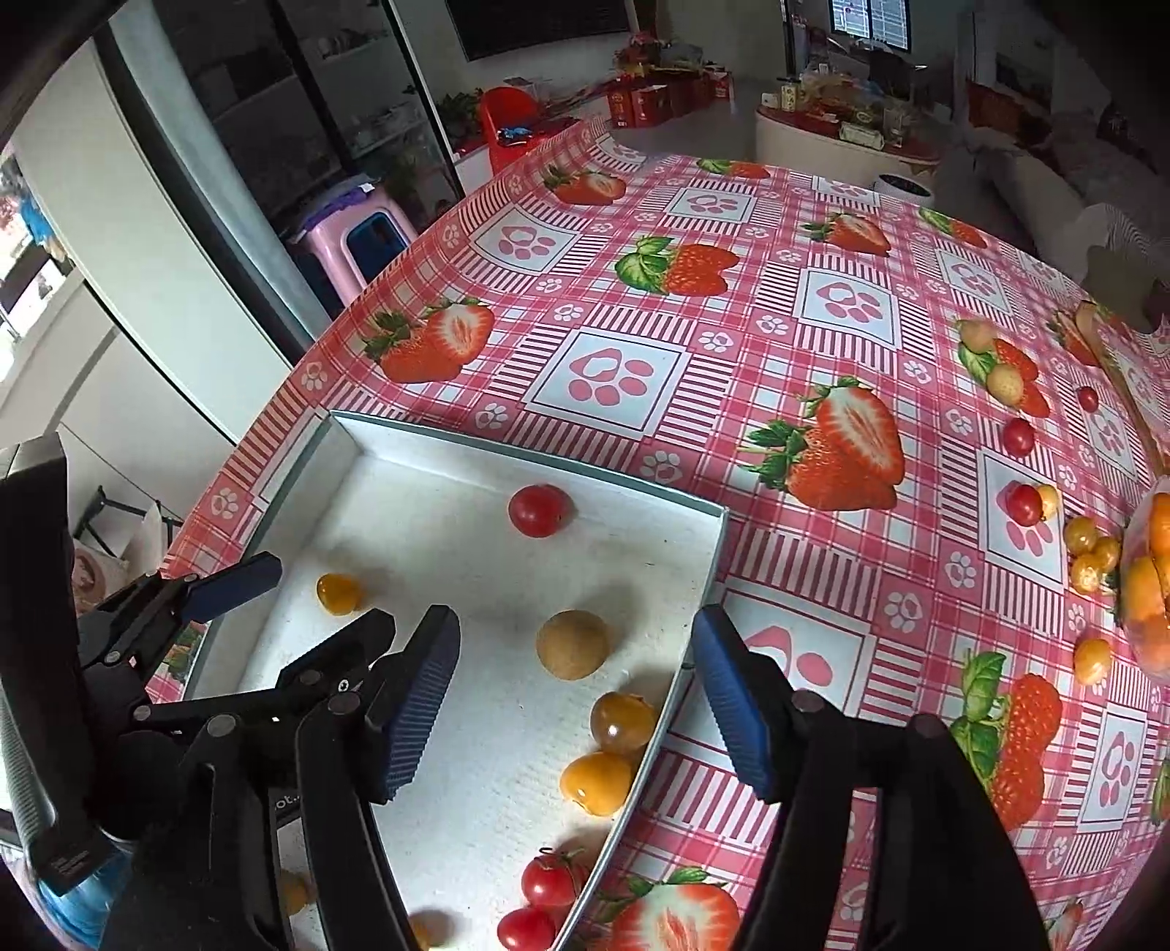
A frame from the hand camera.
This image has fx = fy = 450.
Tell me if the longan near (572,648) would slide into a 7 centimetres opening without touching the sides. Yes.
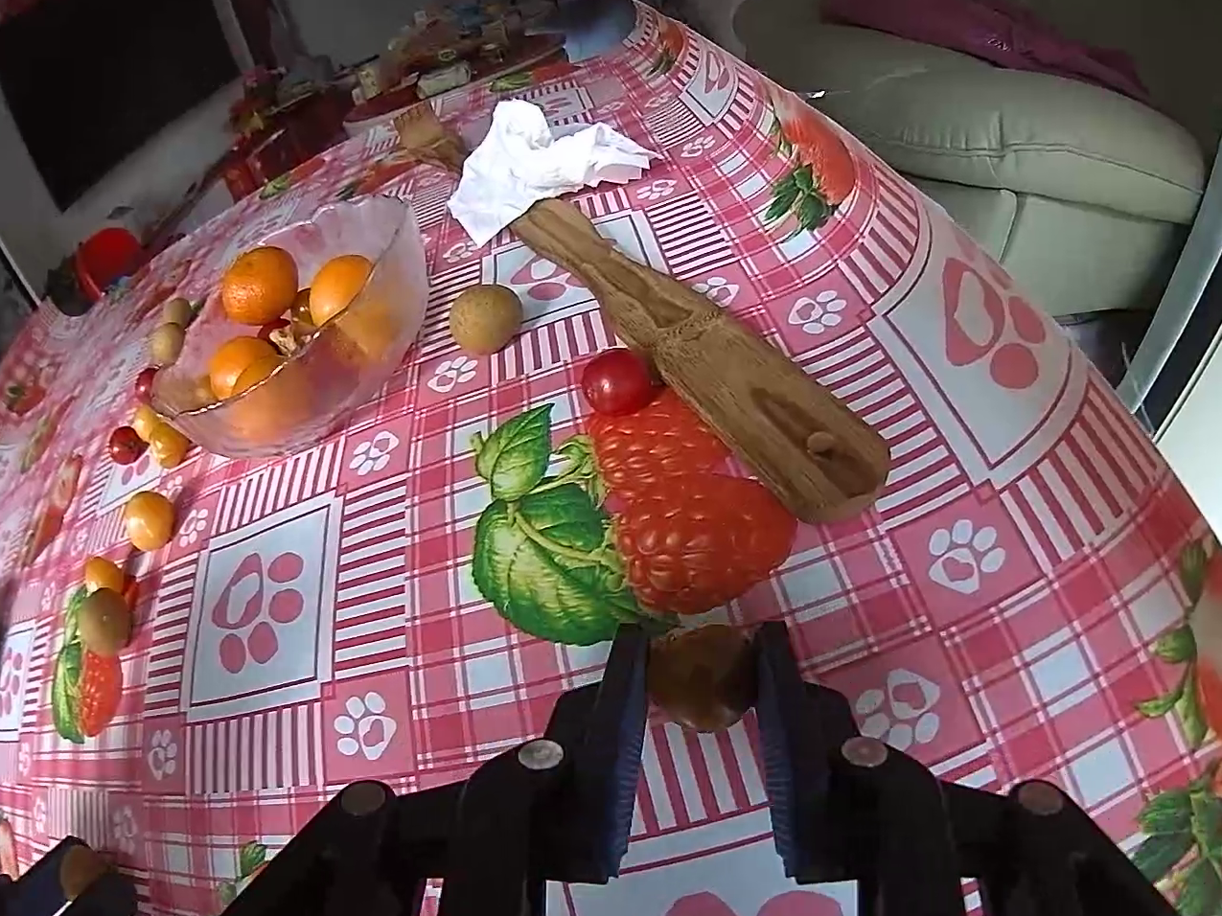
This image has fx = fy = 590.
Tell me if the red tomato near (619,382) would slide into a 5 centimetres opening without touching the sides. Yes.
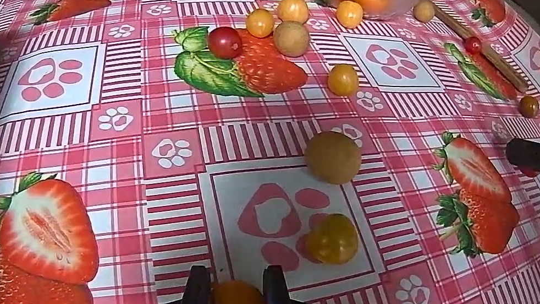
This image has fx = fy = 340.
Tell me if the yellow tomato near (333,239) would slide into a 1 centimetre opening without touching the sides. No.
